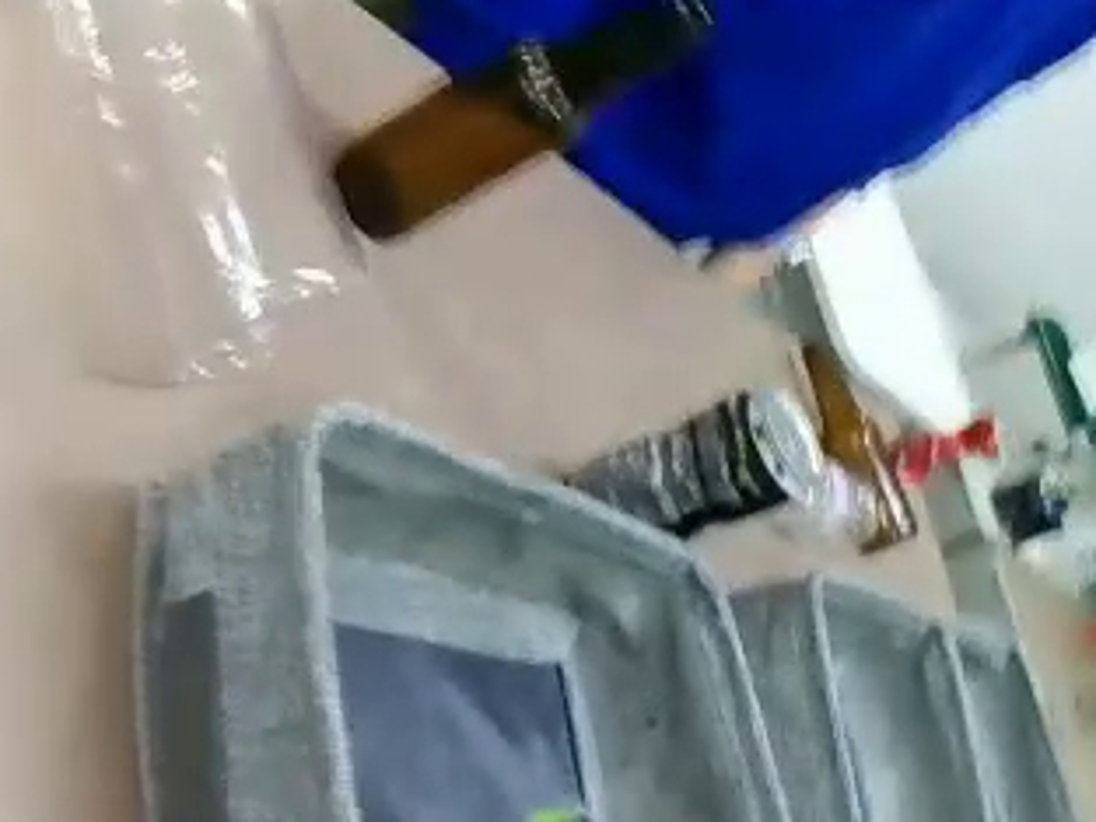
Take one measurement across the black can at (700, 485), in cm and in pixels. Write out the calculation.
Actual size ≈ 5.1 cm
Opposite edges: (684, 423), (710, 524)
Size in the image = √((710 - 684)² + (524 - 423)²) = 104 px
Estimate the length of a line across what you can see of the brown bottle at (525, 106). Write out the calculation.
Actual size ≈ 4.5 cm
Opposite edges: (501, 60), (549, 150)
Size in the image = √((549 - 501)² + (150 - 60)²) = 102 px
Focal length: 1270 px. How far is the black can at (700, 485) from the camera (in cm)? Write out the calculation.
Depth = focal length × actual size / size in the image = 1270 × 5.1 / 104 = 62.3 cm
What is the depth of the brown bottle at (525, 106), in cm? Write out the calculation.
Depth = focal length × actual size / size in the image = 1270 × 4.5 / 102 = 56.0 cm
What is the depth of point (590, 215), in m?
0.831
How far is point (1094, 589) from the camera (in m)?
2.887
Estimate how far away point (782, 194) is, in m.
0.955
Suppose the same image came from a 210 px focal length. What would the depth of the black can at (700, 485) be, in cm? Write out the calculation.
Depth = focal length × actual size / size in the image = 210 × 5.1 / 104 = 10.3 cm
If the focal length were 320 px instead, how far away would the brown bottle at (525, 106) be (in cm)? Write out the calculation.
Depth = focal length × actual size / size in the image = 320 × 4.5 / 102 = 14.1 cm
